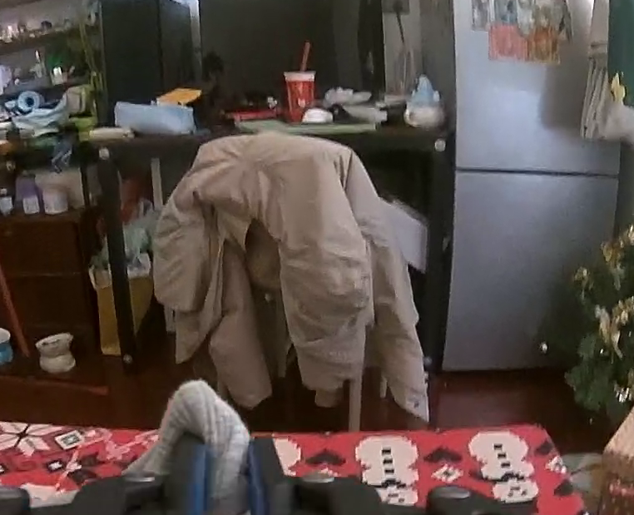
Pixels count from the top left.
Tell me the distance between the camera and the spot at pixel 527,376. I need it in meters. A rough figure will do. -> 1.8 m
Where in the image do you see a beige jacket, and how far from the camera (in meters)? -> 290,268, 1.2 m
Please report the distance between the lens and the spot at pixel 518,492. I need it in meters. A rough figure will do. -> 0.6 m
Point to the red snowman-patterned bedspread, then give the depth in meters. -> 415,459, 0.6 m
